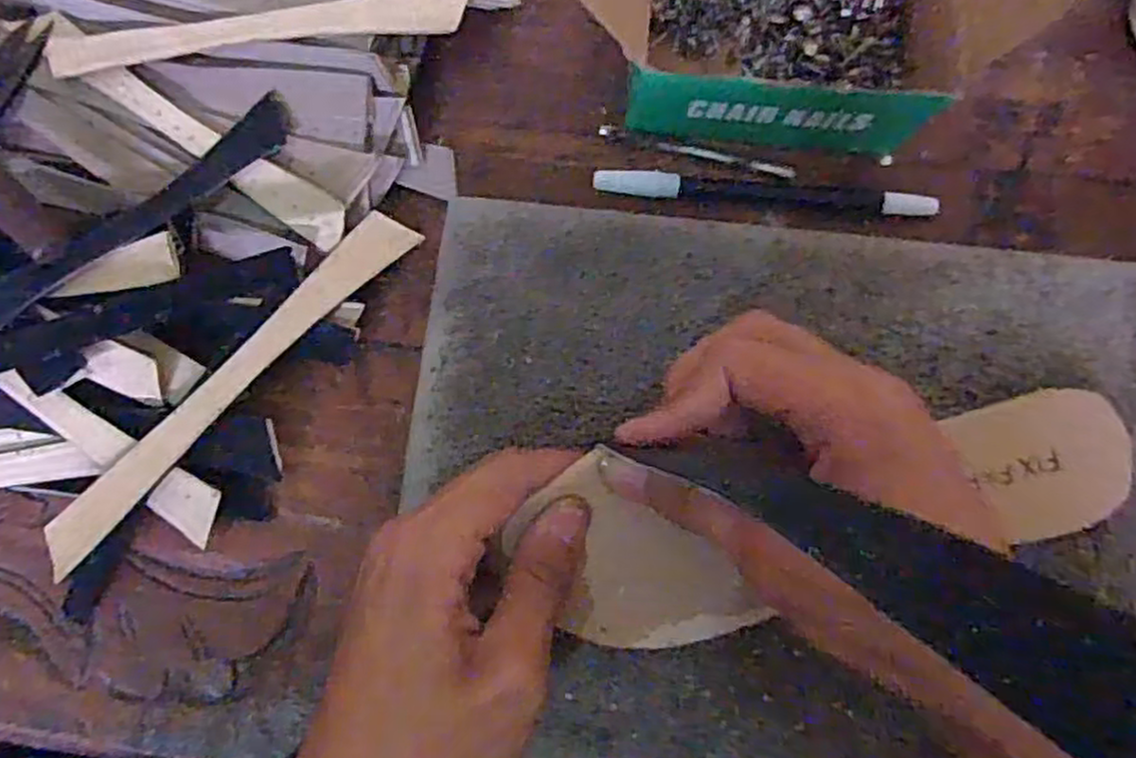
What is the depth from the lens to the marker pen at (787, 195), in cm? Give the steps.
Edge pixels: (592, 180), (940, 208)
True span across the view ~ 15.3 cm
Apparent span = sqrt((940 - 592)**2 + (208 - 180)**2) = 349 px
Focal length ~ 750 px
Distance = focal length * true span / apparent span = 750 * 15.3 / 349 = 32.9 cm
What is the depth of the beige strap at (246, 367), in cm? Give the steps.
Edge pixels: (48, 558), (399, 224)
True span across the view ~ 19.4 cm
Apparent span = sqrt((399 - 48)**2 + (558 - 224)**2) = 485 px
Distance = focal length * true span / apparent span = 750 * 19.4 / 485 = 30.0 cm
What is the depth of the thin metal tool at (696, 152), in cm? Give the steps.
Edge pixels: (596, 130), (796, 177)
True span across the view ~ 9.1 cm
Apparent span = sqrt((796 - 596)**2 + (177 - 130)**2) = 205 px
Distance = focal length * true span / apparent span = 750 * 9.1 / 205 = 33.3 cm
